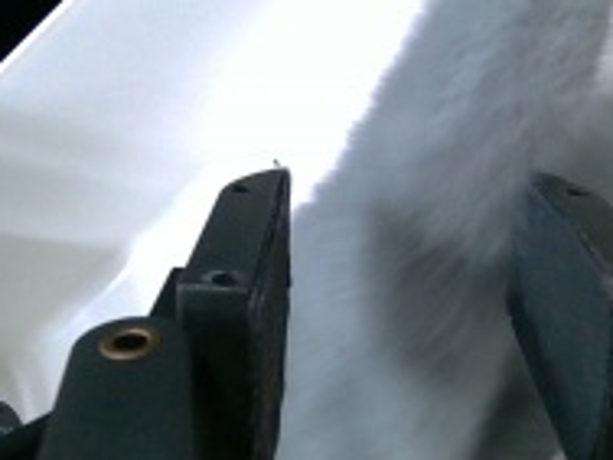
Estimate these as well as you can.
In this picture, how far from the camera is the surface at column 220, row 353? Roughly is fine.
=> 74 mm.
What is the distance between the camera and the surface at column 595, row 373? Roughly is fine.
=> 75 mm.
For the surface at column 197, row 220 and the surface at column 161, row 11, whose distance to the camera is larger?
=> The surface at column 197, row 220.
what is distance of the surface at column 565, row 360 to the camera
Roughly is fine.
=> 84 mm.
